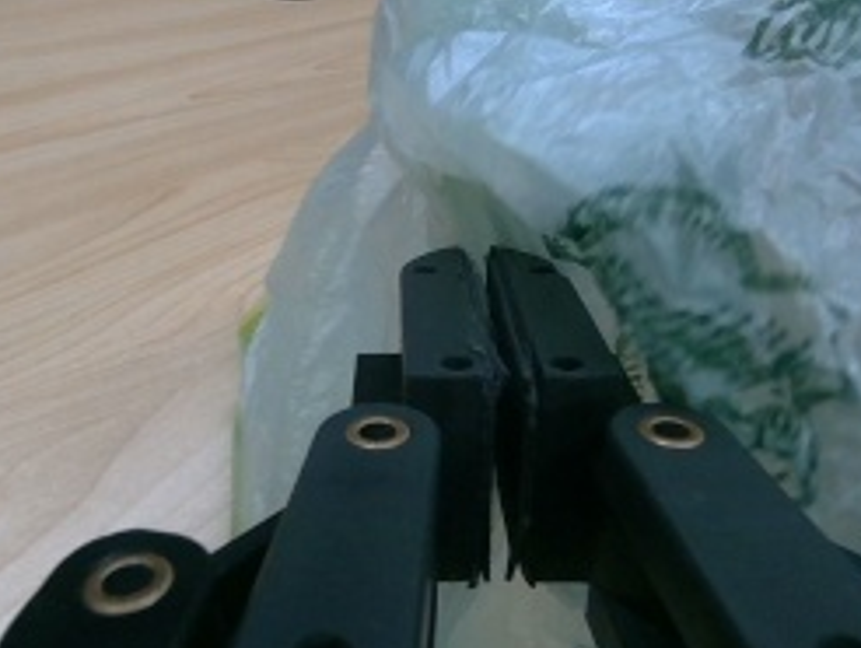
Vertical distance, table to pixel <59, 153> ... 0.0cm
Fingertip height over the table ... 13.0cm
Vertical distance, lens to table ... 20.7cm
